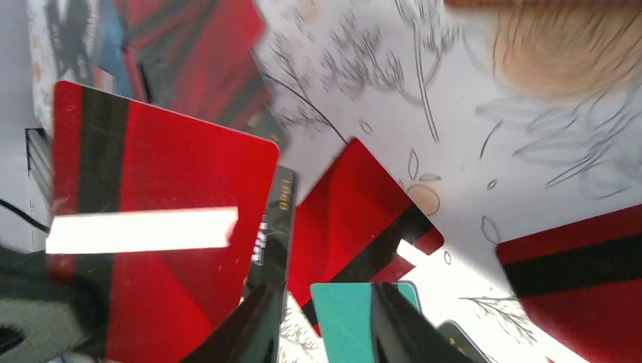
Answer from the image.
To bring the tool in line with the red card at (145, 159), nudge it left.
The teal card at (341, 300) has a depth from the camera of 14.4 cm.
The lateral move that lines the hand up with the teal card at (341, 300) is 0.6 cm right.
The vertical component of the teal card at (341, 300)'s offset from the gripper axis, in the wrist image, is 3.7 cm down.
